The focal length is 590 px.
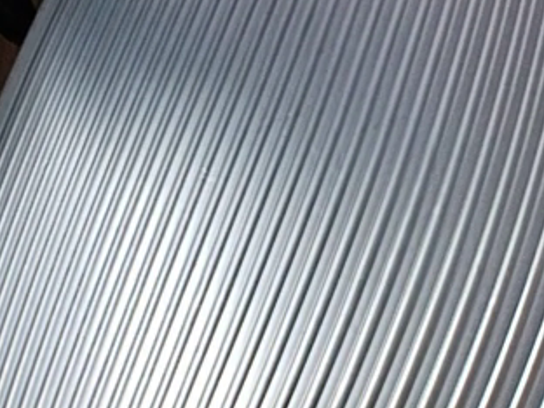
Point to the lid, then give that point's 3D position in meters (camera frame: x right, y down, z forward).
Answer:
(412, 147), at (0.025, -0.010, 0.103)

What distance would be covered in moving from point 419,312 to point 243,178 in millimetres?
43

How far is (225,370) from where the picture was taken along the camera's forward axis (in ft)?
0.36

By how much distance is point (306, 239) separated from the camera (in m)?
0.11

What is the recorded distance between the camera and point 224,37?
4.88 inches

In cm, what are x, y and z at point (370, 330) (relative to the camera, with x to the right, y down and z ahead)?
(1.7, 2.2, 9.9)

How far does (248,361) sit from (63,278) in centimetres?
5.0

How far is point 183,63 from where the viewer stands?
0.416 feet

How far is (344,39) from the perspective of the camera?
113mm

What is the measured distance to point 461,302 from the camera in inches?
3.71

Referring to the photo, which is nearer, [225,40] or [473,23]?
[473,23]

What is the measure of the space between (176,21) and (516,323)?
0.316ft

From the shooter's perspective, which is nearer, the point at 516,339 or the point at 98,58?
the point at 516,339

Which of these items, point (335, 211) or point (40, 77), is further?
point (40, 77)

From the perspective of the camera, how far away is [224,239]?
114mm

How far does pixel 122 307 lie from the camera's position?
0.396 ft

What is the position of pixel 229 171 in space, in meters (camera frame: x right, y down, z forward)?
(-0.008, -0.006, 0.117)
